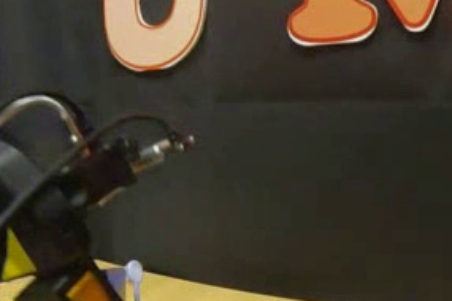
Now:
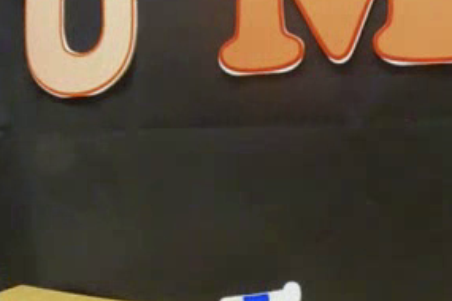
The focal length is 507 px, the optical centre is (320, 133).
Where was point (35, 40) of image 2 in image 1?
[112, 14]
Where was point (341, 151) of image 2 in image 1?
[420, 132]
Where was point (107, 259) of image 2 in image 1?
[174, 239]
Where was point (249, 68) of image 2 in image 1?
[320, 38]
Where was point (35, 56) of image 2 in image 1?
[112, 29]
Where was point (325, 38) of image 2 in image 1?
[401, 4]
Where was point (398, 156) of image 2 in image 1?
out of view
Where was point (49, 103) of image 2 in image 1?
[126, 77]
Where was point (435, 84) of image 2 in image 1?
out of view
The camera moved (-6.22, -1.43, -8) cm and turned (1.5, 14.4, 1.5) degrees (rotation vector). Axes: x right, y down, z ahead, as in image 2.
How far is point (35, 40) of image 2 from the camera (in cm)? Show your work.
In image 1: (112, 14)
Lens distortion: too large to triangulate
Estimated depth ≈ 81.6 cm
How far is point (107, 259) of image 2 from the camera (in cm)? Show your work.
In image 1: (174, 239)
Lens distortion: too large to triangulate
Estimated depth ≈ 79.1 cm
